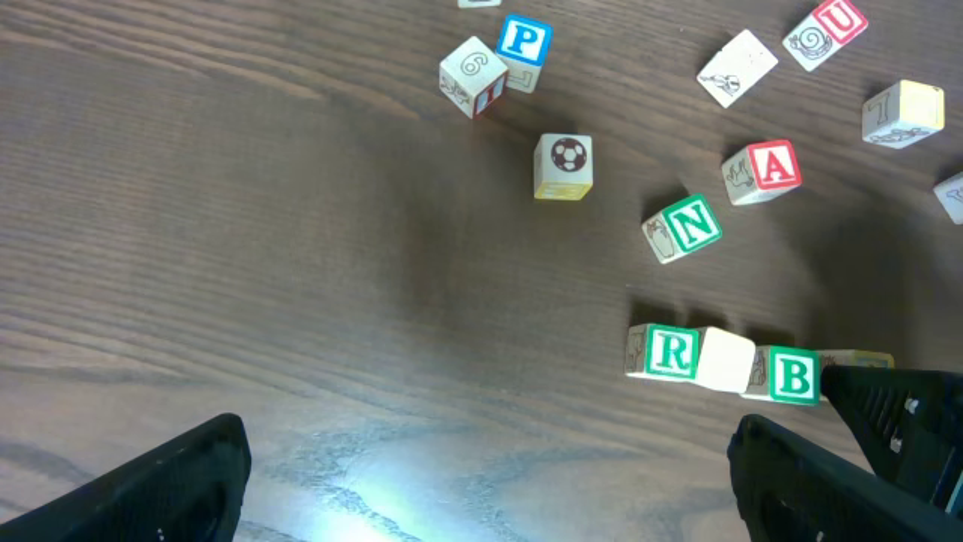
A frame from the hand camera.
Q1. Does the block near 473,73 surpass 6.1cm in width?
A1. No.

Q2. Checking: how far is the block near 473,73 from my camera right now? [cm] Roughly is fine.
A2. 29

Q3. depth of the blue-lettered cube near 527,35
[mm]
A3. 296

